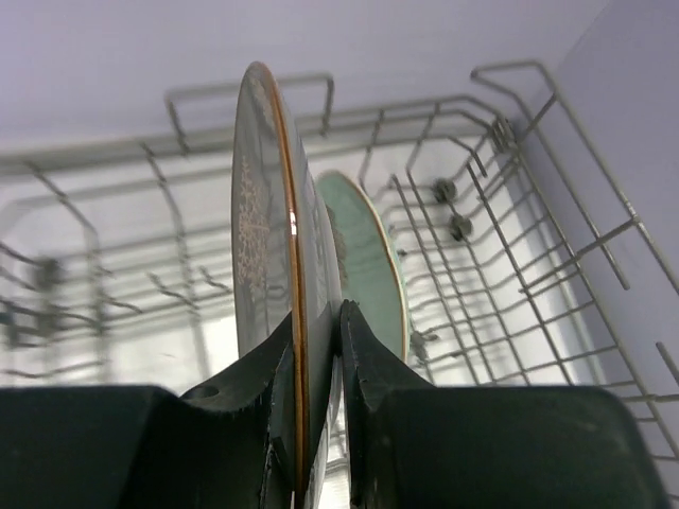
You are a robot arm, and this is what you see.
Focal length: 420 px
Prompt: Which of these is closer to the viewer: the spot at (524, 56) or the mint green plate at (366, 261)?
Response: Going with the mint green plate at (366, 261).

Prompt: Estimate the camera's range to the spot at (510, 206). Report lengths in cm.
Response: It's about 56.9 cm away.

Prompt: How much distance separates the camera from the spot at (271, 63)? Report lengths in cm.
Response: 46.9 cm from the camera.

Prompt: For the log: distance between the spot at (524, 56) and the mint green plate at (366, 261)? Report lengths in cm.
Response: It's about 41.4 cm.

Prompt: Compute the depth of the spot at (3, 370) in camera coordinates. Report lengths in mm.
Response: The depth is 397 mm.

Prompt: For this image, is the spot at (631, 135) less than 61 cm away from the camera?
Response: Yes.

